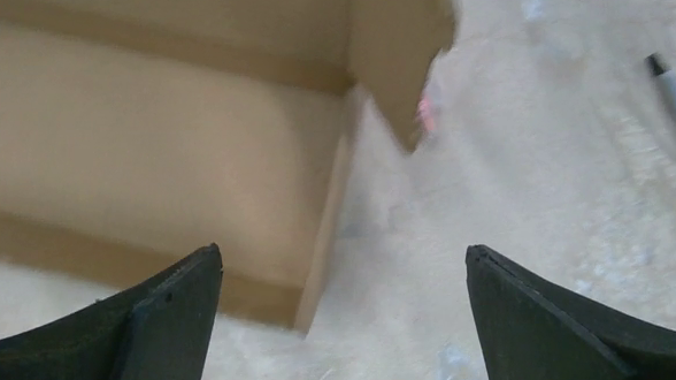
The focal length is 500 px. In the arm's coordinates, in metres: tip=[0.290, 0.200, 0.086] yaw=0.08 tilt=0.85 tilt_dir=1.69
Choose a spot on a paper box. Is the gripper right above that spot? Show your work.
Paper box: at (95, 149)
Where the gripper would land: (353, 220)
Offset right in the picture ≈ -0.120 m
Offset up in the picture ≈ 0.033 m
Picture right, in the arm's axes = (cos(yaw), sin(yaw)) = (cos(0.08), sin(0.08)) = (0.997, 0.080)
Picture up, in the arm's axes = (-sin(yaw), cos(yaw)) = (-0.080, 0.997)
Move = offset right × picture right + offset up × picture up = -0.120 × (0.997, 0.080) + 0.033 × (-0.080, 0.997) = (-0.122, 0.023) m
Target = tip + move = (0.290, 0.200) + (-0.122, 0.023) = (0.168, 0.223) m
Length of the move = √((-0.122)² + 0.023²) = 0.124 m
Lined up (within 0.02 m)? 0.124 ≥ 0.02, so no
